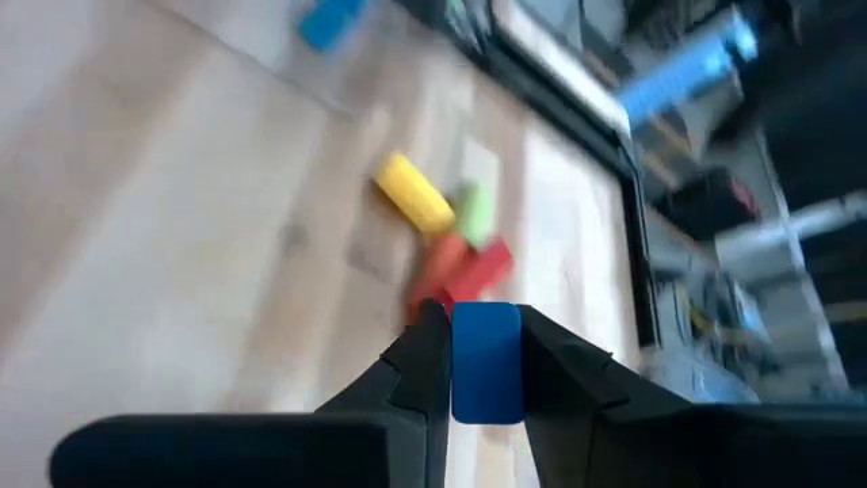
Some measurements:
With a depth crop keeping only points farther than some threshold, which of the small blue block at pixel (485, 323) or the yellow cylinder at pixel (401, 180) could be kept while the other is removed? Answer: the yellow cylinder
In a depth map where nearer surfaces are rendered brighter, which of the small blue block at pixel (485, 323) or the yellow cylinder at pixel (401, 180) would appear darker? Answer: the yellow cylinder
